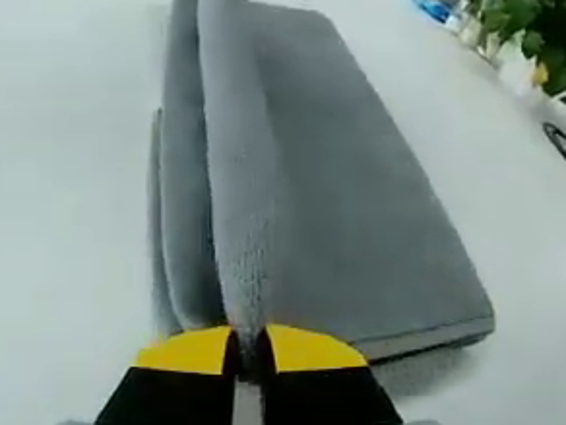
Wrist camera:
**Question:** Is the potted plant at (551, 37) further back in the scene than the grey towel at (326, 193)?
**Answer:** yes

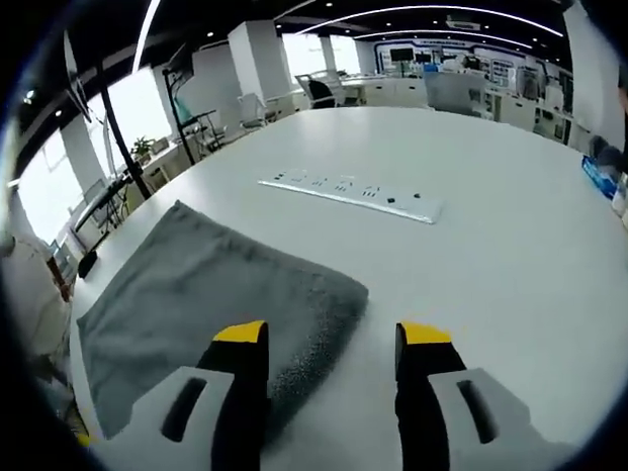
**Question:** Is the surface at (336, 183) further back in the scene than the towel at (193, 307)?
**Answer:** yes

